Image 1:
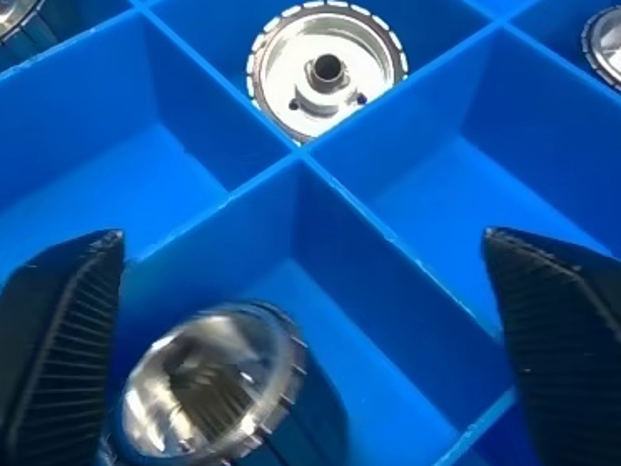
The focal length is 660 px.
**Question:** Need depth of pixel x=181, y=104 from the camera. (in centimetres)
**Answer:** 15.5 centimeters

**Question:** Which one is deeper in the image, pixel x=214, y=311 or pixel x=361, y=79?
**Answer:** pixel x=361, y=79

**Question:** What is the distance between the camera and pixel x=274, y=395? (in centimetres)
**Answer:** 10.4 centimeters

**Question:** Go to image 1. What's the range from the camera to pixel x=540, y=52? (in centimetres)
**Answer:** 14.7 centimeters

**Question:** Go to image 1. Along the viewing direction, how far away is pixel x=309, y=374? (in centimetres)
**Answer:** 10.9 centimeters

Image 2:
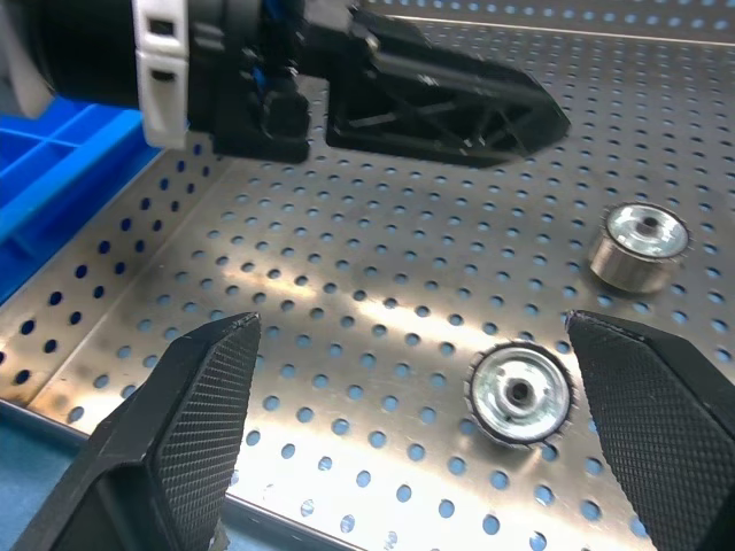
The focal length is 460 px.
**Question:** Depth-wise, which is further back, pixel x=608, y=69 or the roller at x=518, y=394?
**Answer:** pixel x=608, y=69

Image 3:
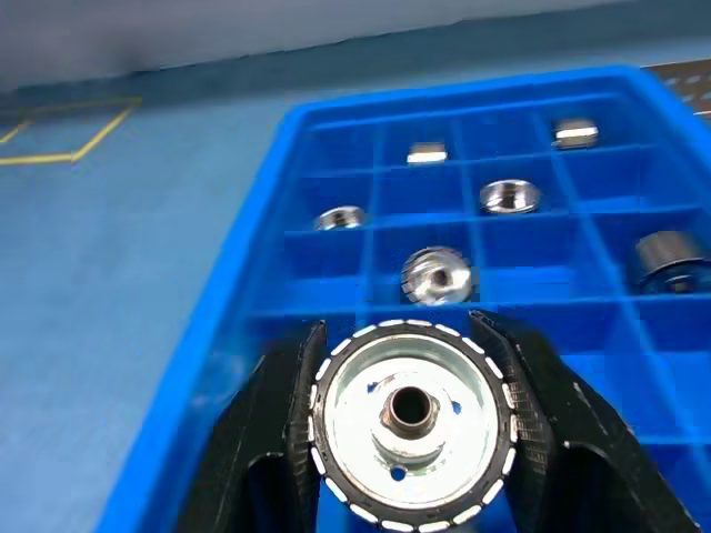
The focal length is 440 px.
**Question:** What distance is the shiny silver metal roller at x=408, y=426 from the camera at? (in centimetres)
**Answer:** 7.4 centimeters

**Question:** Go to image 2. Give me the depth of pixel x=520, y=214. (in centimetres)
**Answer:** 28.1 centimeters

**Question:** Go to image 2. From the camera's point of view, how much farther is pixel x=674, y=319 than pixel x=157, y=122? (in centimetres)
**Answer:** 10.0 centimeters

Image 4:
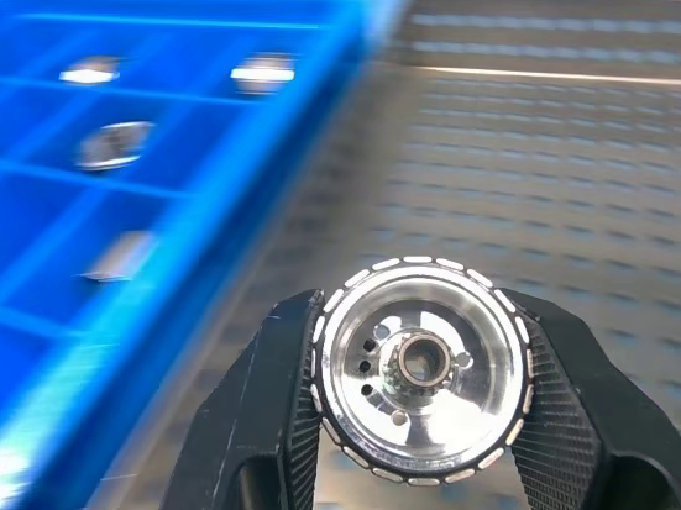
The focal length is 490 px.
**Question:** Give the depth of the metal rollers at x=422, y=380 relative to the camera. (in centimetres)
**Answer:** 8.1 centimeters

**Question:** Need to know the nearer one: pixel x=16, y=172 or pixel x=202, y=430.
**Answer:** pixel x=202, y=430

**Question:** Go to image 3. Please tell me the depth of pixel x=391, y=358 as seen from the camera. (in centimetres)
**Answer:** 8.5 centimeters

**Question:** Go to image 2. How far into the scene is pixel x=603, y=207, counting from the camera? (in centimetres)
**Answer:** 27.7 centimeters

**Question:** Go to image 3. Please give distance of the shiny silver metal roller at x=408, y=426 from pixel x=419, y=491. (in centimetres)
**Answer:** 1.0 centimeters

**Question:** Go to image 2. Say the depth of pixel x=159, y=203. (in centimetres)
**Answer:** 27.7 centimeters

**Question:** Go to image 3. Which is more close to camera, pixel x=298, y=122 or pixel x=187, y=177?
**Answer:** pixel x=298, y=122

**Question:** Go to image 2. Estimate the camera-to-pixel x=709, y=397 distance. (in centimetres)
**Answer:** 6.6 centimeters

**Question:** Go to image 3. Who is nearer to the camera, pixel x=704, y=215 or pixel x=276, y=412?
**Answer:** pixel x=276, y=412

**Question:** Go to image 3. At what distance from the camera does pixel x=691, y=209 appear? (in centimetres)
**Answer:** 17.7 centimeters

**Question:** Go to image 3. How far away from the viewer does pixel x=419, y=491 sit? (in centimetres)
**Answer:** 7.1 centimeters

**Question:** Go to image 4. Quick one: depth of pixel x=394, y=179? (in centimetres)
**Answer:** 26.1 centimeters

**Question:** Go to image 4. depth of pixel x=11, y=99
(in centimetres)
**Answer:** 26.4 centimeters

